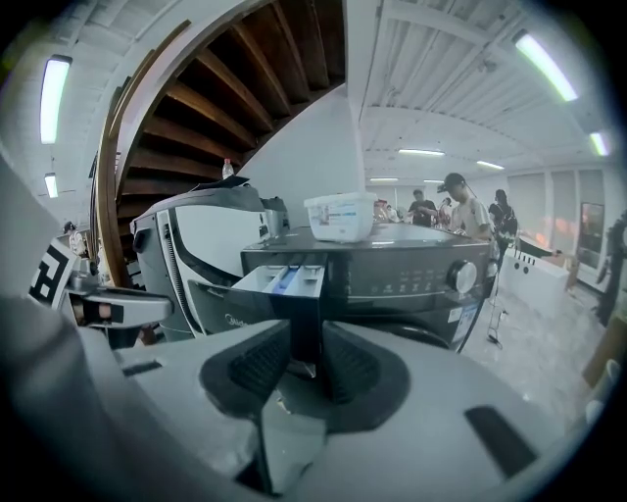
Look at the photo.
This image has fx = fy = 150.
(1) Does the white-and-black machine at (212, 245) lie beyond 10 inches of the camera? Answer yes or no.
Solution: Yes.
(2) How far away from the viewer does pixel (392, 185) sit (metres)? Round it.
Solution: Approximately 4.11 metres.
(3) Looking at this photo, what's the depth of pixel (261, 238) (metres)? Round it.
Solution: Approximately 0.66 metres.
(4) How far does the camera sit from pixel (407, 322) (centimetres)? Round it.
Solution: Approximately 25 centimetres.
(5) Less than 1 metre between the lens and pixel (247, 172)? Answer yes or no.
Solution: No.
